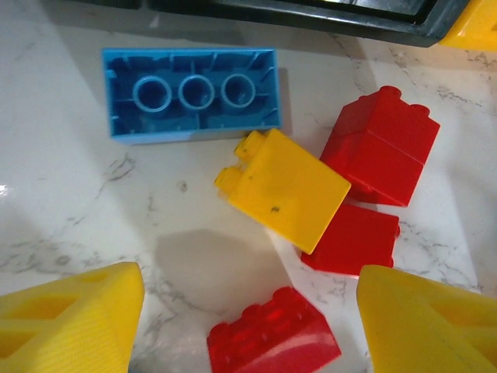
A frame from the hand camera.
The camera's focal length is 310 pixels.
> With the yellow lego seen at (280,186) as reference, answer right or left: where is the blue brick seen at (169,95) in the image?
Left
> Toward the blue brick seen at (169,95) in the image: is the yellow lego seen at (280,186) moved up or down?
Up
